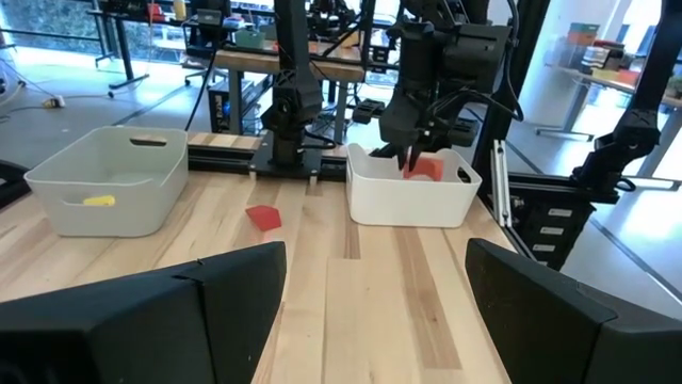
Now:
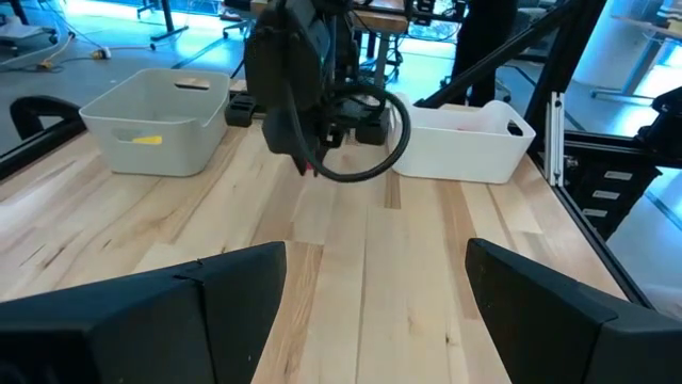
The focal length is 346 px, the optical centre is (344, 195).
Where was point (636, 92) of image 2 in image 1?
[574, 129]
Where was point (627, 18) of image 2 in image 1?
[557, 66]
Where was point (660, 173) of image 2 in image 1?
[594, 209]
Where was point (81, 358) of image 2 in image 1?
on the gripper
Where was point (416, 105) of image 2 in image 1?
[371, 155]
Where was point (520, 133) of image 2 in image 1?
[468, 180]
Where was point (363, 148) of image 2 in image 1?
[323, 199]
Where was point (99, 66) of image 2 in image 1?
[51, 115]
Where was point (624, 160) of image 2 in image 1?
[564, 198]
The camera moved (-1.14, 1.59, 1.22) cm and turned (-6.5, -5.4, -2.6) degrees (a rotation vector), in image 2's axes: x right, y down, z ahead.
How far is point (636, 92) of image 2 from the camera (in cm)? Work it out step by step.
In image 1: (574, 129)
Lens distortion: small
Without the rotation = (574, 129) rotated by (6.5, 5.4, 2.6) degrees = (636, 93)
Shift in y = 93 - 92 = 1 px, too small to triangulate
Estimated depth ≈ 338.5 cm
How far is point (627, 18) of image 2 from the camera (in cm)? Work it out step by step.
In image 1: (557, 66)
Lens distortion: small
Without the rotation = (557, 66) rotated by (6.5, 5.4, 2.6) degrees = (625, 20)
Shift in x = 625 - 627 = -2 px, too small to triangulate
Estimated depth ≈ 300.7 cm
